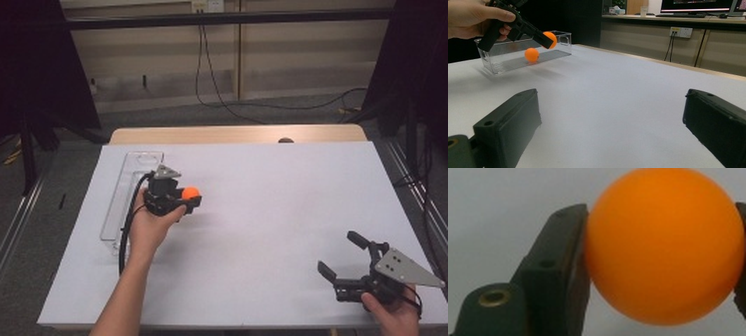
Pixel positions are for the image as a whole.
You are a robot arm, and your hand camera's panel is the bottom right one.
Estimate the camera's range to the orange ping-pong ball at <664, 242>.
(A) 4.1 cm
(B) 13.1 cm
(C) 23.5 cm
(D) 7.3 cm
(D) 7.3 cm

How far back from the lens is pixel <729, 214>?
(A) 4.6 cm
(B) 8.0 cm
(B) 8.0 cm

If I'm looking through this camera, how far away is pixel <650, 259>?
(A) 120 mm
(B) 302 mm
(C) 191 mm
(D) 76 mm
(D) 76 mm

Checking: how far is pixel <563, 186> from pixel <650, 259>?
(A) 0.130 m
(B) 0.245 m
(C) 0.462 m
(A) 0.130 m

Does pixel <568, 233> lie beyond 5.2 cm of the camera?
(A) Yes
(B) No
(A) Yes

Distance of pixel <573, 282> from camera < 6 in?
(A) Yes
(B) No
(A) Yes

